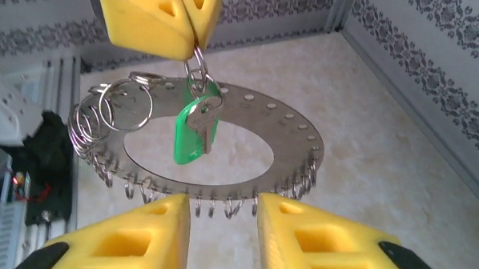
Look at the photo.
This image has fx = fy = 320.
Looking down the gripper's axis, how far ahead of the tips is the key seen at (203, 114) in centimeters? Answer in a sentence.

It's 4.2 centimetres.

To aim at the key seen at (203, 114), where should the TCP go, across and up or down in centimeters? Tell me briefly.

0.8 centimetres left and 0.8 centimetres up, then it's aligned.

